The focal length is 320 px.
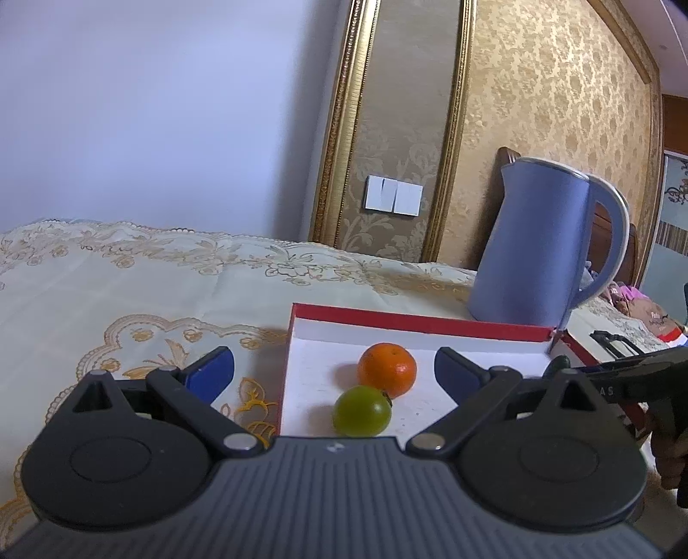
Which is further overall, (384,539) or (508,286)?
(508,286)

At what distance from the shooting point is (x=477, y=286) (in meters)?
0.42

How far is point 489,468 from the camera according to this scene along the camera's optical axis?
0.160 feet

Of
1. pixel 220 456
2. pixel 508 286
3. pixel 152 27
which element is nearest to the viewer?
pixel 220 456

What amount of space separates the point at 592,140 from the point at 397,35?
50.54 inches

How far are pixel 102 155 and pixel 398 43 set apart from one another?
867 millimetres

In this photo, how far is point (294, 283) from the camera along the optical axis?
0.41 m

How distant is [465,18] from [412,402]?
43.18 inches

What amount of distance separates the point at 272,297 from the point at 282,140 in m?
0.59

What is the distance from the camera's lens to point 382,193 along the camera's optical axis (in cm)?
84.8

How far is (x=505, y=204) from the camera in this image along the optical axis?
15.07 inches

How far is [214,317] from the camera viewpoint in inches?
11.73

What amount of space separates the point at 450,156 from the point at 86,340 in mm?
952

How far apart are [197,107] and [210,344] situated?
70.7 centimetres

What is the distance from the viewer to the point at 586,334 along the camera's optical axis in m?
0.41

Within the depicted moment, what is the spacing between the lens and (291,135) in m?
0.81

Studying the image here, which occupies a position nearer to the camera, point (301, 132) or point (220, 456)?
point (220, 456)

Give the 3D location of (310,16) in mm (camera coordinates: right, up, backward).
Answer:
(-69, 717, -685)

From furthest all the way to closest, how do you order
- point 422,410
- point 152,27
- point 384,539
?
point 152,27, point 422,410, point 384,539

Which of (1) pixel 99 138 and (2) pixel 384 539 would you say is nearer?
(2) pixel 384 539

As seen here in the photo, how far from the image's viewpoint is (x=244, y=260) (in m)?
0.46

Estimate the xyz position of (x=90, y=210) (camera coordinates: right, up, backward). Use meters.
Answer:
(-0.674, 0.170, -0.686)

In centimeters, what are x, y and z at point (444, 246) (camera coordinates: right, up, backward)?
(37.2, 8.8, -104.2)
